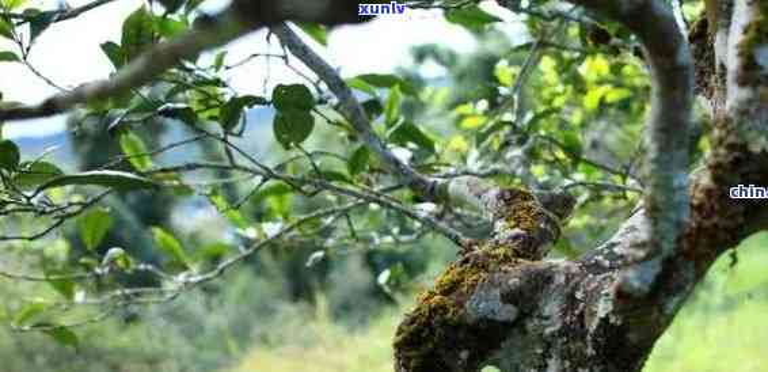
At what distance from the camera does the green leaf at <101, 181> appear?
1) 0.39 m 2) 0.65 m 3) 1.10 m 4) 1.86 m
3)
Next: overall length of the green leaf at <101, 181>.
1) 0.13 m 2) 0.09 m
2)
